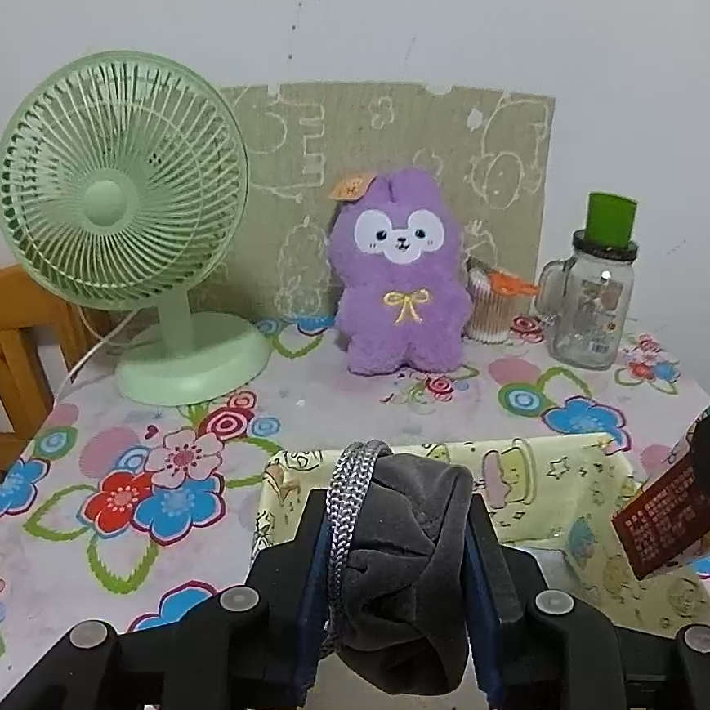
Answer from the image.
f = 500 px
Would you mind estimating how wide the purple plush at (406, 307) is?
roughly 12 cm
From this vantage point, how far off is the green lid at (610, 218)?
roughly 45 cm
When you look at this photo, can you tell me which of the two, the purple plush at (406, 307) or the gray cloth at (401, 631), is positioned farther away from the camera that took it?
the purple plush
